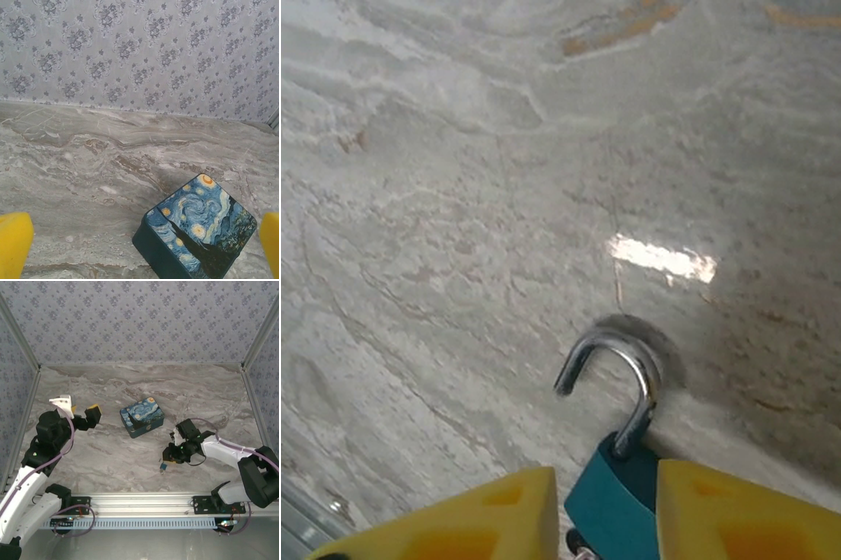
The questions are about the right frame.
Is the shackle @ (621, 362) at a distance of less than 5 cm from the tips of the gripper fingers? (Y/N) Y.
